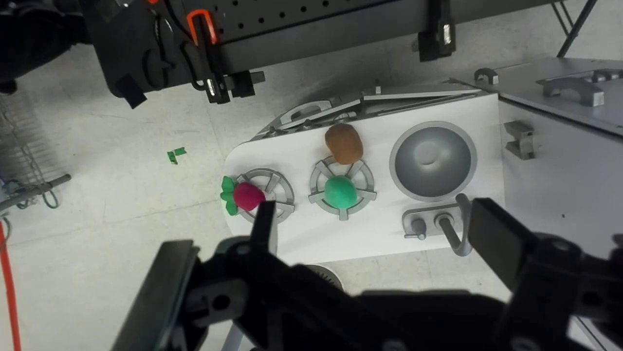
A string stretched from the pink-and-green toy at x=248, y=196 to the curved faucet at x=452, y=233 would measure 15.5 inches.
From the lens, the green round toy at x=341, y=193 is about 25.7 inches away.
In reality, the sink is 6.3 inches wide.
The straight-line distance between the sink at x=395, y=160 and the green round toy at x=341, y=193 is 5.1 inches.
